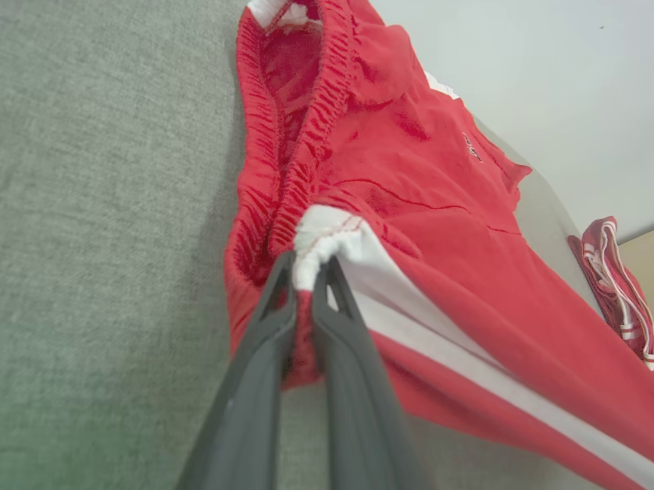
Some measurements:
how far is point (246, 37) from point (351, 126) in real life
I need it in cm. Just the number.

6.8

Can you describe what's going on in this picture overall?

A two-fingered gripper is reaching in from the bottom of the view and pinching the edge of a red and white garment. The garment is spread over a grey, fabric-like surface, with a pale wall behind it. Another red and white piece of cloth lies bundled at the right side.

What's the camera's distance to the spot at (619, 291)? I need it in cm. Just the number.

43.1

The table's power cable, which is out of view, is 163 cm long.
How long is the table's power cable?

The table's power cable is 163 cm long.

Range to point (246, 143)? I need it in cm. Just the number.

15.7

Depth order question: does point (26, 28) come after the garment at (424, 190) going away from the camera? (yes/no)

No

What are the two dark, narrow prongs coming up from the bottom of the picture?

The fingers of a gripper

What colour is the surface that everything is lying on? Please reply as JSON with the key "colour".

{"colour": "grey"}

